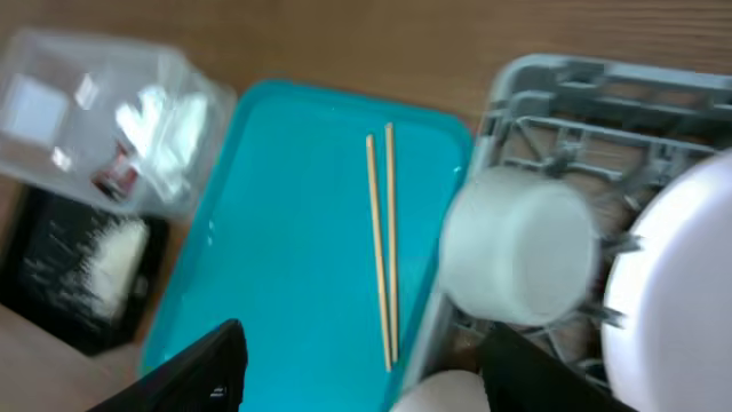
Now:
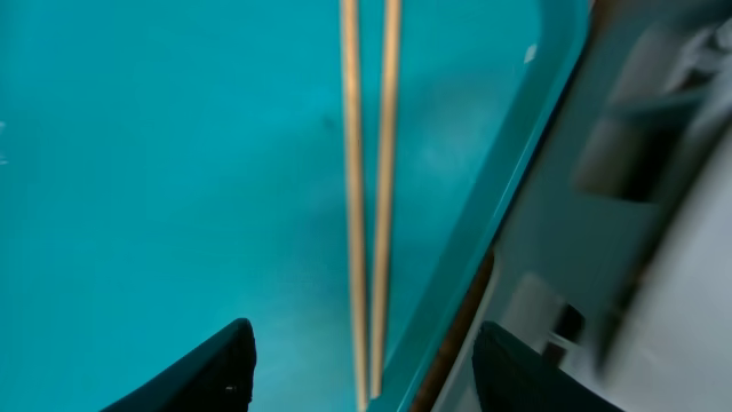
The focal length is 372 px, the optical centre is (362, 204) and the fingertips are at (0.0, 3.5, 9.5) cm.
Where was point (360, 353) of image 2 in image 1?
[386, 333]
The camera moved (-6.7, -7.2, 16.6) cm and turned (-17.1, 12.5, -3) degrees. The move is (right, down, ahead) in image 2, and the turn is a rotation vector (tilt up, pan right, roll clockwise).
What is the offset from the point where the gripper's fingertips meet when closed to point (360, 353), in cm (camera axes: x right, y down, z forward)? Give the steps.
In image 1: (386, 333)
Lens distortion: small
Without the rotation = (386, 333) rotated by (17.1, -12.5, 3) degrees = (301, 216)
Shift in y = 216 − 353 = -137 px
Pixels from centre = 216 − 204 = 12 px
Depth = (focal length × move down − pixels from centre × move ahead) ÷ shift = (372 × (-7.2) − 12 × 16.6) ÷ (-137) = (-2678.4 − 199.2) ÷ (-137) = -2877.6 ÷ (-137) = 21.0 cm
Right of the camera = (x − centre x) × depth ÷ focal length = (360 − 362) × 21.0 ÷ 372 = -0.1 cm
Down from the camera = (y − centre y) × depth ÷ focal length = (353 − 204) × 21.0 ÷ 372 = 8.4 cm
From the fingertips = (right, down, depth) − fingertips = (-0.1, 8.4, 21.0) − (0.0, 3.5, 9.5) = (-0.1, 4.9, 11.5) cm
Between the fingers? no
